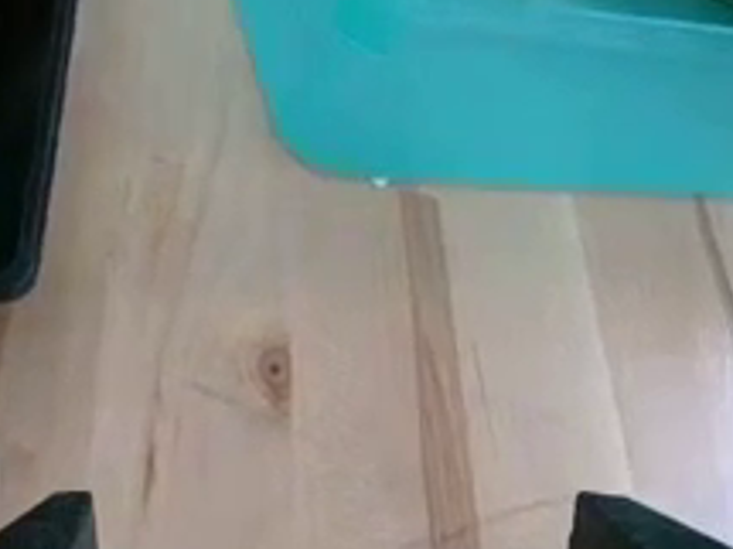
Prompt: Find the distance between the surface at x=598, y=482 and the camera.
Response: 10.7 inches

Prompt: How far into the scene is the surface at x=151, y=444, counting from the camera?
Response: 9.1 inches

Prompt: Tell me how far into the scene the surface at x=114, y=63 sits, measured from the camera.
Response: 11.7 inches

